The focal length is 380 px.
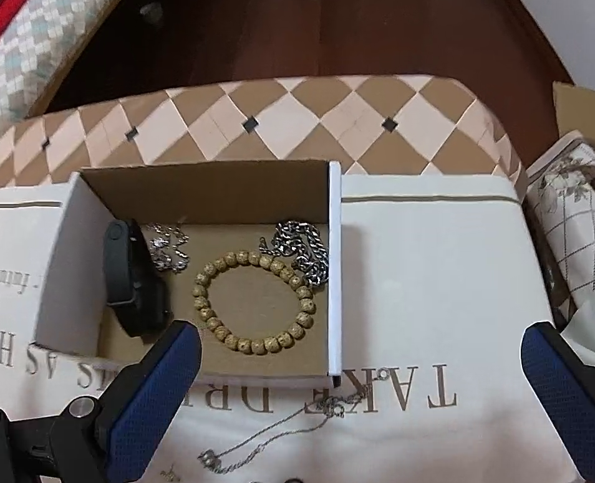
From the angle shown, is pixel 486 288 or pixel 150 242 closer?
pixel 486 288

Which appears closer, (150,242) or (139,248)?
(139,248)

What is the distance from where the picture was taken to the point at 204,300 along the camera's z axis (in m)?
0.253

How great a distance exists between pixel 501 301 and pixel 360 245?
0.352 ft

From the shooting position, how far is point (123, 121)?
34.6cm

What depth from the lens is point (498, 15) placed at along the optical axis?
1.113 metres

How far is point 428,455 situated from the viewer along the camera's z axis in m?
0.200

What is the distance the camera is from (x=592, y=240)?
1.598 feet

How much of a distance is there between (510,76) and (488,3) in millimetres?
486

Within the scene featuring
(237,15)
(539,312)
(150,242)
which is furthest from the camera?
(237,15)

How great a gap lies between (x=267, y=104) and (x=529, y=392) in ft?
1.039

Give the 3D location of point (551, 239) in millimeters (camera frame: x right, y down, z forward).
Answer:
(432, 3, 557)

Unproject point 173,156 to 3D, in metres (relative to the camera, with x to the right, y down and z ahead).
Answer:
(-0.111, -0.072, 0.319)

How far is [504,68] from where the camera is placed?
0.977 metres

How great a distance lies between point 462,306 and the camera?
0.788 feet

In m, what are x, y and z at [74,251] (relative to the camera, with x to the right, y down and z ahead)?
(-0.152, 0.009, 0.229)

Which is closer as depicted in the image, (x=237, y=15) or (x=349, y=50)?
(x=349, y=50)

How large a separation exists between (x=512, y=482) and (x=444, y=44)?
1.199m

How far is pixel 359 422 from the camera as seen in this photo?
215 millimetres

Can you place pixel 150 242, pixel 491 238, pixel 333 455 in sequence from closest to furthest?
pixel 333 455, pixel 491 238, pixel 150 242

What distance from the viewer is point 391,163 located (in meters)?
0.296

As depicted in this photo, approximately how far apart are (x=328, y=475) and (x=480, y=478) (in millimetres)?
95

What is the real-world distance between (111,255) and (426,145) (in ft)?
0.830
